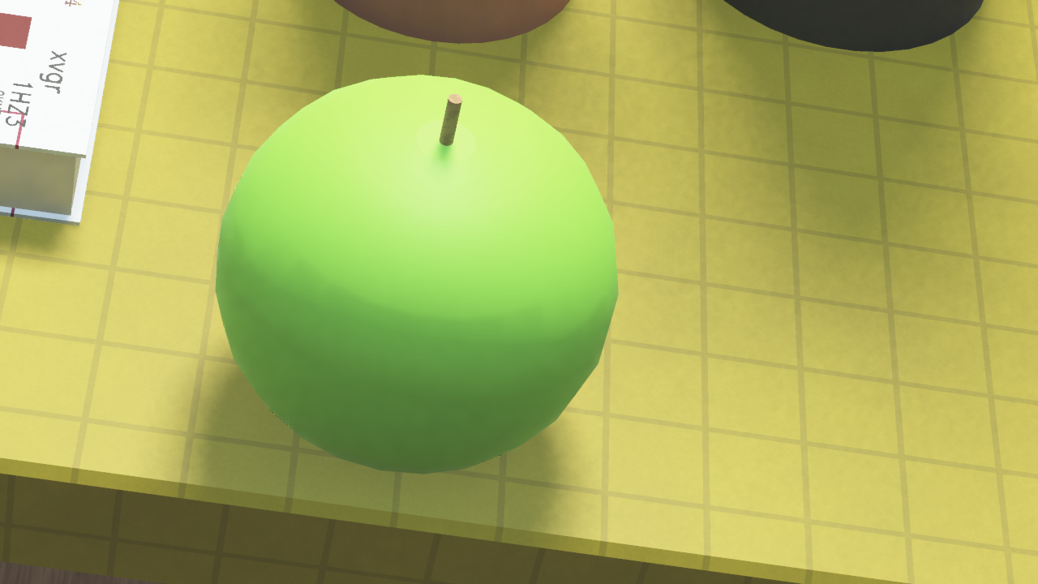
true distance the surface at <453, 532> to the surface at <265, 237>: 7.0 cm.
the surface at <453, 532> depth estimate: 52.8 cm.
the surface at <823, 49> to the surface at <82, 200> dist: 17.5 cm.
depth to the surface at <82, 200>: 56.5 cm.
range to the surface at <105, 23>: 57.4 cm.
